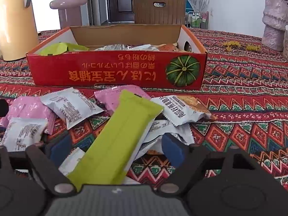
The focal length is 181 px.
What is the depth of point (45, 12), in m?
2.628
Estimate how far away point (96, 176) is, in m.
0.137
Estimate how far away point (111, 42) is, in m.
0.501
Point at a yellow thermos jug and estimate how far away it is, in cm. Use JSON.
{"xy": [14, 15], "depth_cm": 43.7}
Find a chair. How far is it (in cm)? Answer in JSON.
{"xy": [158, 7], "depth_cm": 118.5}
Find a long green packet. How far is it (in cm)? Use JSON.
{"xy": [119, 141], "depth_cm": 16.4}
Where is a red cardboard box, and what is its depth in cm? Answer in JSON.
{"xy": [117, 71], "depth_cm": 29.9}
